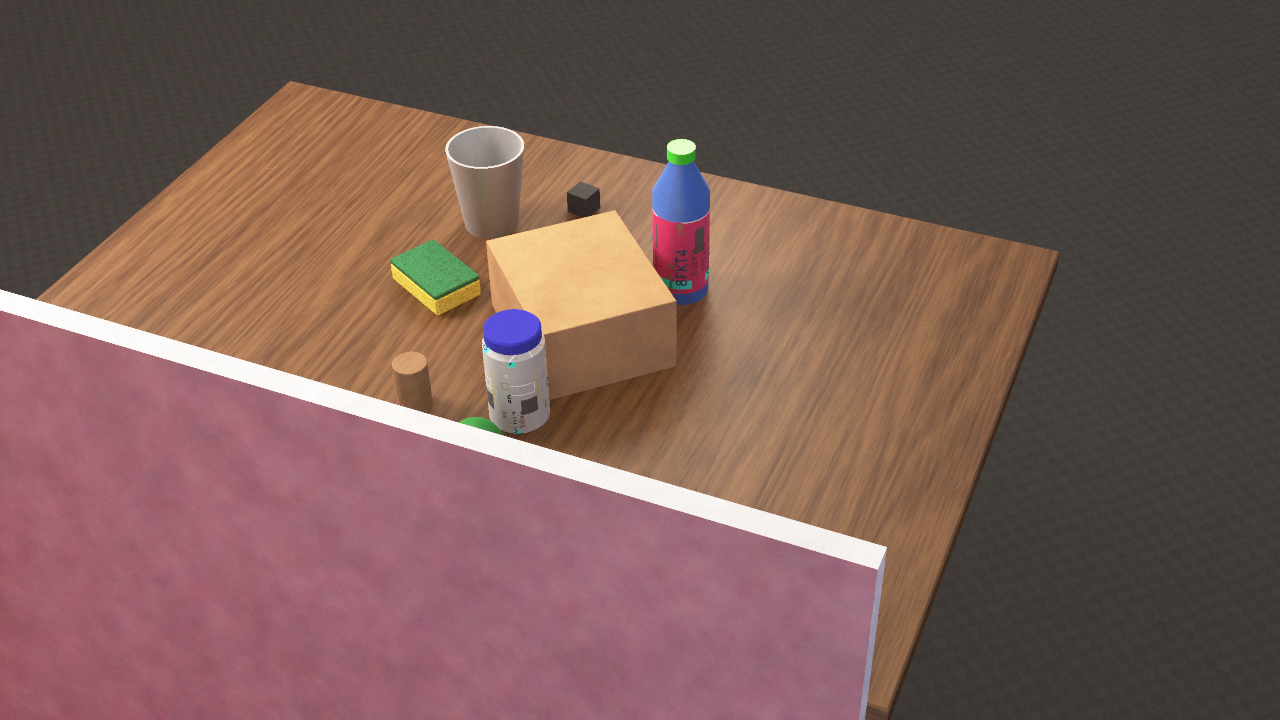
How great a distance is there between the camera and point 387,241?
1817 mm

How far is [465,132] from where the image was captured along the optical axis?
180.0cm

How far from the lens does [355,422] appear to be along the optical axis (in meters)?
1.065

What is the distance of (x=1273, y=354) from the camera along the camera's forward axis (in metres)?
2.711

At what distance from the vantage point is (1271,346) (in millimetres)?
2728

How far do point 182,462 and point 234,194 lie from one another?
0.782 meters

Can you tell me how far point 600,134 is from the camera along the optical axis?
3.292 m

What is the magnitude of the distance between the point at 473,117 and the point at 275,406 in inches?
91.79

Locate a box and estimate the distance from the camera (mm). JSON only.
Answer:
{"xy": [587, 300], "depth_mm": 1583}

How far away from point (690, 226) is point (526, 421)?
0.283 meters

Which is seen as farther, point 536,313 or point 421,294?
point 421,294

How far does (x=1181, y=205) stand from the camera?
3.061 metres

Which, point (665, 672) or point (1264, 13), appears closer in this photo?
point (665, 672)

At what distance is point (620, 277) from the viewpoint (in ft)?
5.287

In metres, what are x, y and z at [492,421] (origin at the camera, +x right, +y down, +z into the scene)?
(-0.149, 0.062, 1.562)

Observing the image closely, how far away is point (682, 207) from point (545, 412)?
0.873 ft

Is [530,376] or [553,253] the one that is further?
[553,253]

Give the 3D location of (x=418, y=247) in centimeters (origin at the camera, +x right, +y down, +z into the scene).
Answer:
(-25.1, -12.8, 176.0)

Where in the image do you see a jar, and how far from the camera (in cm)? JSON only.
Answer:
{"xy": [515, 371], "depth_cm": 150.1}
